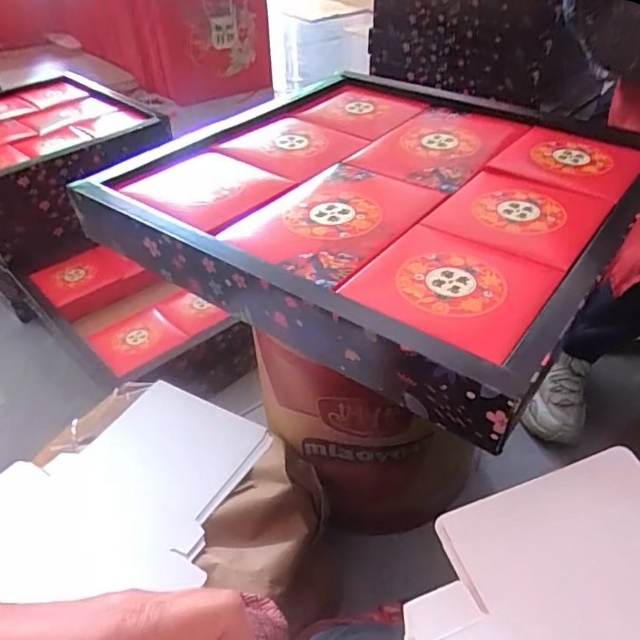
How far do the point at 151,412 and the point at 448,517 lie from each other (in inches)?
20.37

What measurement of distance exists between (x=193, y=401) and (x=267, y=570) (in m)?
0.272

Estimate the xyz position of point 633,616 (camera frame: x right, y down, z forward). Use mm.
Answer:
(159, 150, 259)

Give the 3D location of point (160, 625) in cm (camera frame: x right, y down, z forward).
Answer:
(-6.5, 12.3, 21.4)

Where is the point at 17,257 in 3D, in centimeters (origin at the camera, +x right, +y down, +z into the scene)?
(-69.2, -14.1, 125.1)

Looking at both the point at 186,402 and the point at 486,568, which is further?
the point at 186,402

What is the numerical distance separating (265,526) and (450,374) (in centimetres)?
35.9

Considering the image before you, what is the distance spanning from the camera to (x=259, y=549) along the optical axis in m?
0.567

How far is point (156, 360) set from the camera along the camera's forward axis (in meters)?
0.846

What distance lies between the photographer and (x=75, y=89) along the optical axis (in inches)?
57.45

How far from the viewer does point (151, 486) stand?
63.8 centimetres

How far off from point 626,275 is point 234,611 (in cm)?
65.7

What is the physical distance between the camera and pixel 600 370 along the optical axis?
3.378 ft

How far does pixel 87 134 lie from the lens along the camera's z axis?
1.218m

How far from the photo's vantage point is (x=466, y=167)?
550 mm

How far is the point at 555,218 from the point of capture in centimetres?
45.2

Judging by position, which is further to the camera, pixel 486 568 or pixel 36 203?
pixel 36 203

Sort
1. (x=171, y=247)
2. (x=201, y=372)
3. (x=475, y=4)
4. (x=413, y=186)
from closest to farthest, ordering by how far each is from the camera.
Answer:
(x=171, y=247) → (x=413, y=186) → (x=201, y=372) → (x=475, y=4)

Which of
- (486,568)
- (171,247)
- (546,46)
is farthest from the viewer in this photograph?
(546,46)

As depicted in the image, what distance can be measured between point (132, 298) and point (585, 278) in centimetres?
84.6

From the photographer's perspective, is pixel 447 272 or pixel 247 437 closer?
pixel 447 272

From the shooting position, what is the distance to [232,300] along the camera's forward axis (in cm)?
42.7

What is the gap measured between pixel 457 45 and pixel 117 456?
108.1 centimetres
